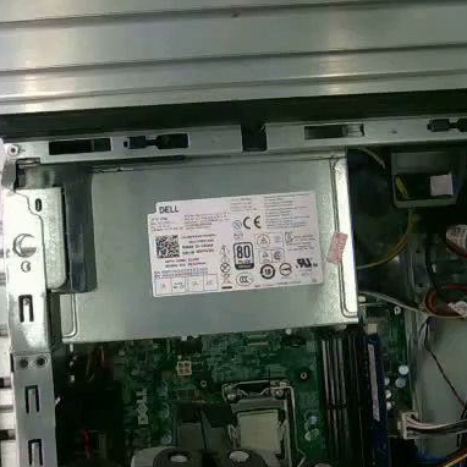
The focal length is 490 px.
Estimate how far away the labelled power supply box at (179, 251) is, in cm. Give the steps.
Physical size ≈ 9.0 cm
Endpoints: (172, 130), (185, 334)
Apparent size = √((185 - 172)² + (334 - 130)²) = 204 px
Distance = focal length · physical size / apparent size = 490 · 9.0 / 204 = 21.6 cm
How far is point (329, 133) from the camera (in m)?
0.21
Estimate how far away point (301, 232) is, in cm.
22.1
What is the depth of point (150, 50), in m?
0.38
